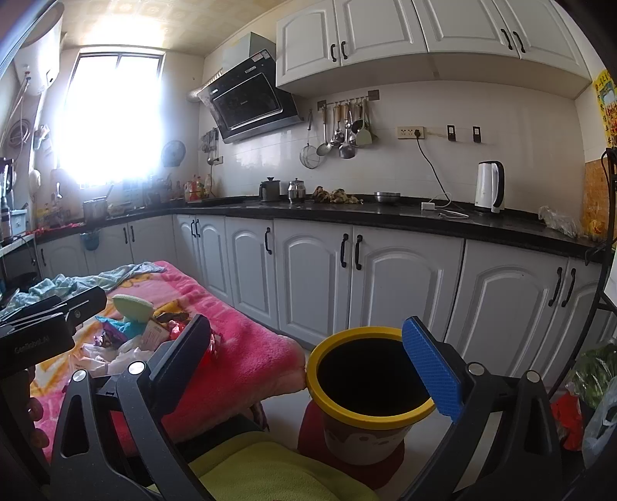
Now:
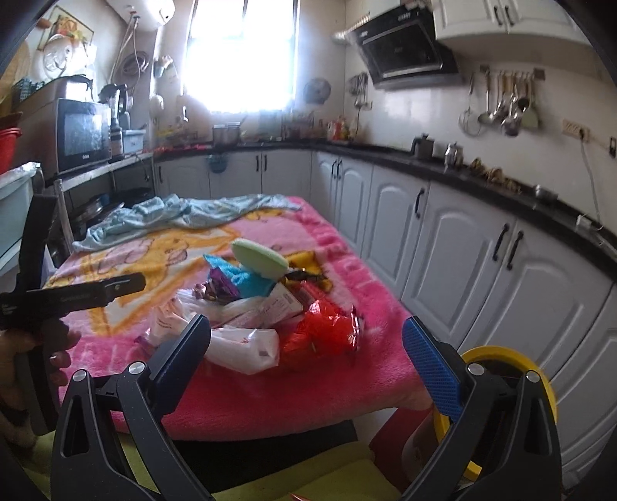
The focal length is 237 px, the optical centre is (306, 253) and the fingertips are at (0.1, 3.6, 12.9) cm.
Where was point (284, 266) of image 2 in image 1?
[149, 307]
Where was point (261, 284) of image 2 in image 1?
[139, 327]
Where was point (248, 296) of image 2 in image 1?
[132, 337]
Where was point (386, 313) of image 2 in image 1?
[238, 328]
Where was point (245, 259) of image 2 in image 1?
[124, 310]
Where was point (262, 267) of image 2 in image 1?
[137, 313]
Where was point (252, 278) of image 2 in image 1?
[132, 325]
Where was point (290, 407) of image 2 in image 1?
[182, 406]
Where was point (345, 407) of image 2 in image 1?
[223, 398]
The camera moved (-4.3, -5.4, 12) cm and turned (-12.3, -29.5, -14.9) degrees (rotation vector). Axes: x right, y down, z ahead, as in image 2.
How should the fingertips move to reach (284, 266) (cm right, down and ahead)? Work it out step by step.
In image 1: (149, 307)
Lens distortion: too large to triangulate
Estimated depth ≈ 30.9 cm
Right of the camera = (x − centre x) × depth ÷ focal length = (284 − 306) × 30.9 ÷ 237 = -2.9 cm
Down from the camera = (y − centre y) × depth ÷ focal length = (266 − 253) × 30.9 ÷ 237 = 1.7 cm
From the fingertips = (right, down, depth) − fingertips = (-2.9, 1.7, 30.9) − (0.1, 3.6, 12.9) = (-3.0, -1.9, 18.0) cm
If I closed now, would that point be between the fingertips? no
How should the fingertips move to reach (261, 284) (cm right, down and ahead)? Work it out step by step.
In image 1: (139, 327)
Lens distortion: too large to triangulate
Estimated depth ≈ 34.3 cm
Right of the camera = (x − centre x) × depth ÷ focal length = (261 − 306) × 34.3 ÷ 237 = -6.5 cm
Down from the camera = (y − centre y) × depth ÷ focal length = (284 − 253) × 34.3 ÷ 237 = 4.5 cm
From the fingertips = (right, down, depth) − fingertips = (-6.5, 4.5, 34.3) − (0.1, 3.6, 12.9) = (-6.6, 0.9, 21.4) cm
If I closed now, would that point be between the fingertips? no
